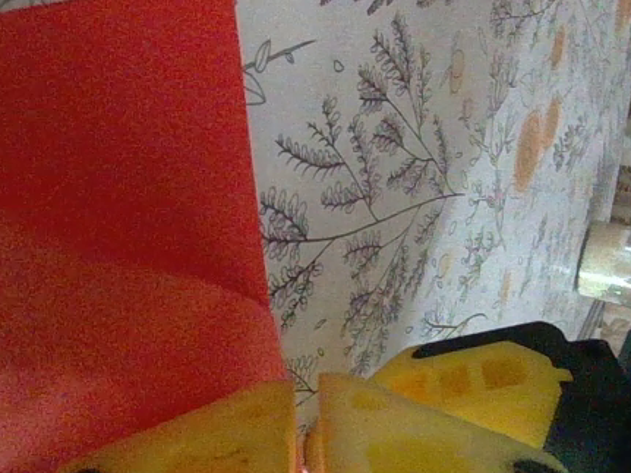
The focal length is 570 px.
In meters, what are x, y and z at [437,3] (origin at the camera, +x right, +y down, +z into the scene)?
(0.034, -0.064, 0.154)

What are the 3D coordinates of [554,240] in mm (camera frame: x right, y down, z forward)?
(150, 2, 364)

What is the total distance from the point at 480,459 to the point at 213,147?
58mm

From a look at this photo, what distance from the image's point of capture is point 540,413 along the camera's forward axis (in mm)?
136

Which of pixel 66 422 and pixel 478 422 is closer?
pixel 66 422

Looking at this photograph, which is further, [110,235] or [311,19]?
[311,19]

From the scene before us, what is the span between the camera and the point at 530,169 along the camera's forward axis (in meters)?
0.28

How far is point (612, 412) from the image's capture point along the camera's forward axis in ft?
0.44

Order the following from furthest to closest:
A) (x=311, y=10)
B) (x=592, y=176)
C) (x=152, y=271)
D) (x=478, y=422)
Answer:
1. (x=592, y=176)
2. (x=478, y=422)
3. (x=311, y=10)
4. (x=152, y=271)

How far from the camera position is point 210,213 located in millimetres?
94

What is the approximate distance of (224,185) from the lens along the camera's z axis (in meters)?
0.10

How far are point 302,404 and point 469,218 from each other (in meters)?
0.15

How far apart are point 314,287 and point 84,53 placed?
7.9 cm

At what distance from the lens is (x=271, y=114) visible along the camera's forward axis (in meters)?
0.11

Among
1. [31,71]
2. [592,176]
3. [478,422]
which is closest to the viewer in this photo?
[31,71]

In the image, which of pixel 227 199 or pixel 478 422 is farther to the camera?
pixel 478 422

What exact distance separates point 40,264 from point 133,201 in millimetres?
16

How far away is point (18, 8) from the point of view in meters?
0.06

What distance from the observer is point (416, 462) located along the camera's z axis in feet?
0.24

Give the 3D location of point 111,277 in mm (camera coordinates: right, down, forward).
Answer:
(-29, 6, 80)

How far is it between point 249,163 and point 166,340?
0.03 m

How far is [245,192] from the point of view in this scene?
100 millimetres
